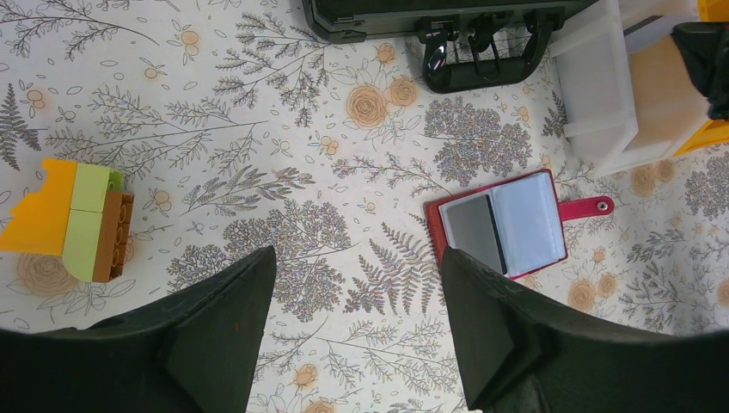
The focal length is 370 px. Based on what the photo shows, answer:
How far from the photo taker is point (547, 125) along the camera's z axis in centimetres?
40.9

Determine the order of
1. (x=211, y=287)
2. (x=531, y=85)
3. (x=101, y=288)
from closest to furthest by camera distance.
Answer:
(x=211, y=287), (x=101, y=288), (x=531, y=85)

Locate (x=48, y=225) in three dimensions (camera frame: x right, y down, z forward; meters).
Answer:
(-0.210, 0.010, 0.242)

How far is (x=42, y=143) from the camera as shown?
0.27 m

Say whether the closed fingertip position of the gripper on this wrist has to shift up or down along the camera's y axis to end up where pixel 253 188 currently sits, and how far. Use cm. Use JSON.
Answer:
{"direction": "up", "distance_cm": 3.8}

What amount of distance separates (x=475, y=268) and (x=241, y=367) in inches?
3.02

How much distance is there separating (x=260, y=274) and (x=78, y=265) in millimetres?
199

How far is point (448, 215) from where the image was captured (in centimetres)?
36.1

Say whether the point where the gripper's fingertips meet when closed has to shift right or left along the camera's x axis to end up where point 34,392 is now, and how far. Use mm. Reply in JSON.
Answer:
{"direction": "left", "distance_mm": 38}

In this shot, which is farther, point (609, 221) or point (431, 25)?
point (609, 221)

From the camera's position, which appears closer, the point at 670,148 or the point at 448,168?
the point at 448,168

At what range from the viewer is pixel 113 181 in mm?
264

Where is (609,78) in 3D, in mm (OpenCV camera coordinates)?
(234, -126, 351)

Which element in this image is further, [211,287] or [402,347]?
[402,347]

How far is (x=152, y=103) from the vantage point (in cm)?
28.9

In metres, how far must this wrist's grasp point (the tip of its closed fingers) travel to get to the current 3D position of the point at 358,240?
0.19

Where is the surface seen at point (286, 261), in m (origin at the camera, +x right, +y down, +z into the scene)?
(-0.069, 0.045, 0.320)

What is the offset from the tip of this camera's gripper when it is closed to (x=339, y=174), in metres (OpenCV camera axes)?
(-0.022, -0.051, 0.186)

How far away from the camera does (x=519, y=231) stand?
0.39 metres

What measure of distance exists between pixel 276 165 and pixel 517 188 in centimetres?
24.6

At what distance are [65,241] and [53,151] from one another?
2.91 inches

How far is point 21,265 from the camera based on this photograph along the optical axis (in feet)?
0.86

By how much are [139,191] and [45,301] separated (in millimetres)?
101

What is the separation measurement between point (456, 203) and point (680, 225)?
34.2 cm

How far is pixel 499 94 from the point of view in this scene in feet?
1.28

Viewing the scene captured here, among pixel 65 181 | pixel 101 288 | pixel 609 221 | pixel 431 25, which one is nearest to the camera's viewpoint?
pixel 65 181

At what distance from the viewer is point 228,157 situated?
30.6cm
